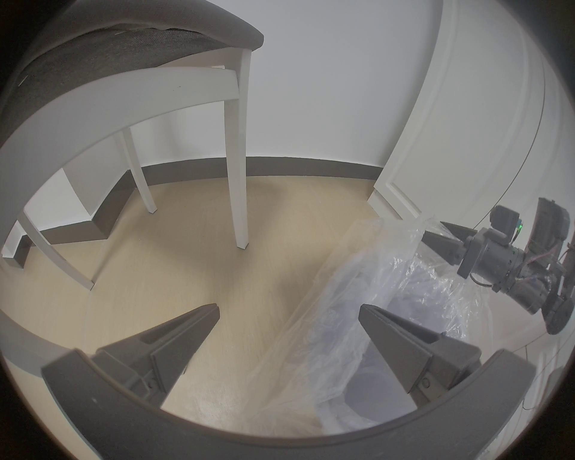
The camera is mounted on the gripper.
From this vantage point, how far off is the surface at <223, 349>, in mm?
About 255 millimeters from the camera.
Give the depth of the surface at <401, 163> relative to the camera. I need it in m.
I'd say 0.465 meters.
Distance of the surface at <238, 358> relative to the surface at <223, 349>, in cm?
I'd say 3.7 centimeters.
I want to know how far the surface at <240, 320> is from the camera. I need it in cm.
Close to 30.1 centimeters.
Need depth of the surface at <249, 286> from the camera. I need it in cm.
Its depth is about 35.7 centimeters.
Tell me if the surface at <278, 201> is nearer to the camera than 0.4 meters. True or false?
False
